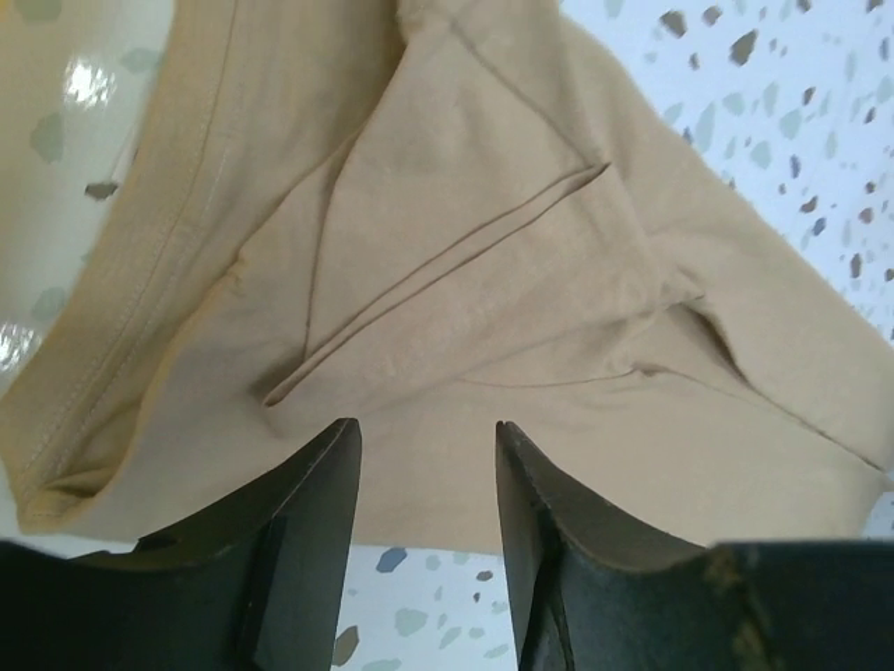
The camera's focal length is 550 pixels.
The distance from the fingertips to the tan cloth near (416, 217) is 105 mm.
